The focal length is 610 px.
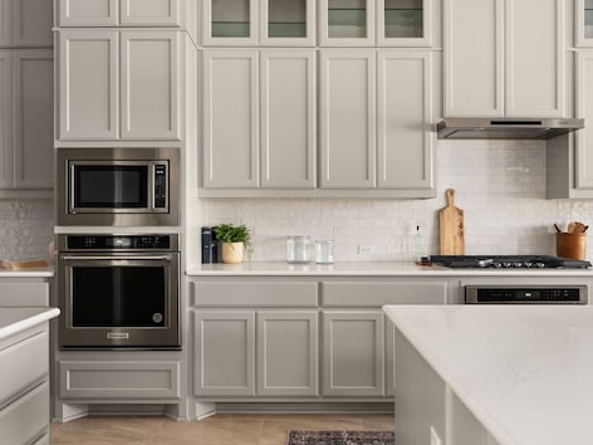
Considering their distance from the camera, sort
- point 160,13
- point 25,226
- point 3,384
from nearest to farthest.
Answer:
point 3,384, point 160,13, point 25,226

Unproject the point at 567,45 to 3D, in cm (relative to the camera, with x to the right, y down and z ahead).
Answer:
(183, -119, 408)

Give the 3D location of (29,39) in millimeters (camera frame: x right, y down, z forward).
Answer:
(-1751, -1200, 4020)

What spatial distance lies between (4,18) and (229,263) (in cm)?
219

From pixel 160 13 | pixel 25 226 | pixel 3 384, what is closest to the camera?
pixel 3 384

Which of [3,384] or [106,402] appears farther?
[106,402]

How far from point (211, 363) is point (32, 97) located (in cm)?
209

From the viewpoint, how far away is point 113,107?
3709 mm

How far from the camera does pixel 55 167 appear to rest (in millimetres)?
3725

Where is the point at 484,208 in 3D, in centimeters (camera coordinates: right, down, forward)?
(138, -11, 447)

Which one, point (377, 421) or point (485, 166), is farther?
point (485, 166)

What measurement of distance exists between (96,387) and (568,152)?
11.2 feet

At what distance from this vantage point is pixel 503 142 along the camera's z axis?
4445 millimetres

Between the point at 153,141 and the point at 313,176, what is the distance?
106cm

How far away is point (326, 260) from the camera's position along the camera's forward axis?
428cm

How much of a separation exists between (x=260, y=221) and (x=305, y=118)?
0.85 meters

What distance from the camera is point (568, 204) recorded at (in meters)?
4.47

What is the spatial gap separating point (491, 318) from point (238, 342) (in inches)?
82.9

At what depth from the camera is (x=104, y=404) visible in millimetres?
3838

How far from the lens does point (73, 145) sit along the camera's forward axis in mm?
3721

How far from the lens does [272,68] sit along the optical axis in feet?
13.4

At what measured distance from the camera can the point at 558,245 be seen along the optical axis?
14.3ft
